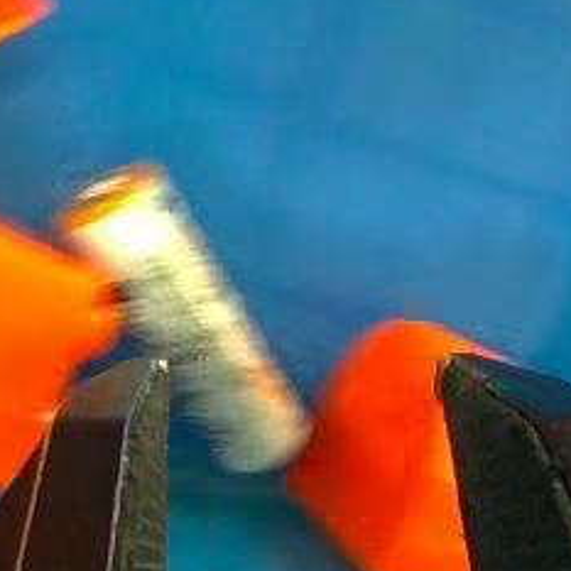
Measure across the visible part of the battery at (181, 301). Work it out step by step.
Real span: about 4.9 cm
Edge pixels: (99, 181), (288, 459)
Span in pixels = sqrt((288 - 99)^2 + (459 - 181)^2) = 336 px
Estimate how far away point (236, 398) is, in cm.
13.7
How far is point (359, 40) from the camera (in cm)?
13.9
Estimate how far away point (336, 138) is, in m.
0.141
